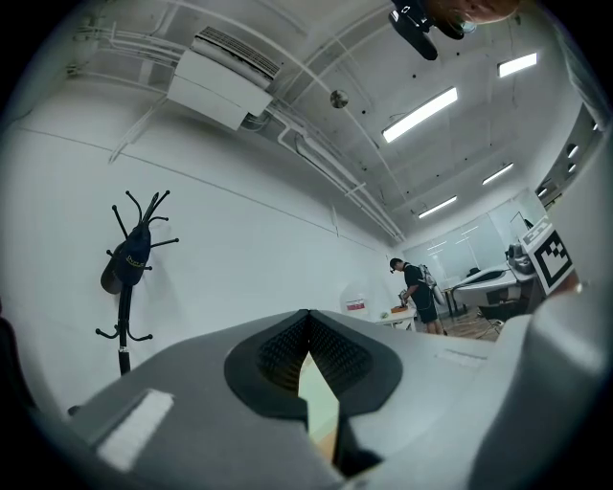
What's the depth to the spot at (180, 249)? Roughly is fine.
Approx. 2 feet

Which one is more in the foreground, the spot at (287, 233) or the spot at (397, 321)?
The spot at (287, 233)

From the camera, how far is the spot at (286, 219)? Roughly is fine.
Approx. 5 feet

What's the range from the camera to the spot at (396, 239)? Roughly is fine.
Approx. 14 feet

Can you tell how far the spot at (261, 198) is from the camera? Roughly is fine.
Approx. 4 feet

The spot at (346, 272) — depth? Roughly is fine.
Approx. 6 feet

